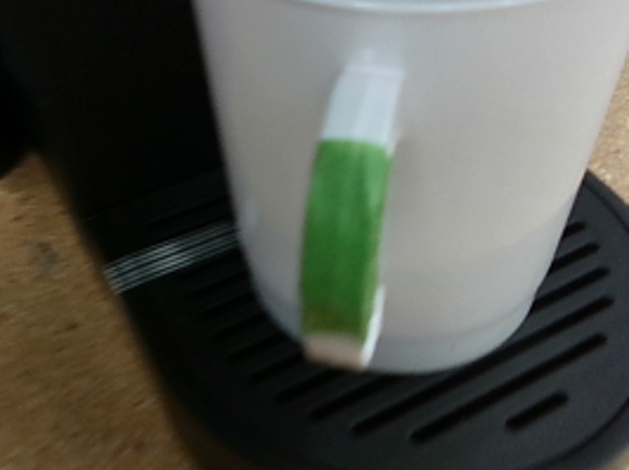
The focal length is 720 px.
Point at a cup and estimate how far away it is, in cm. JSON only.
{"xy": [414, 60], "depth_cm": 9.1}
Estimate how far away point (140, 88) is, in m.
0.162
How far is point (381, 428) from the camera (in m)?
0.135
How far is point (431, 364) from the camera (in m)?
0.142
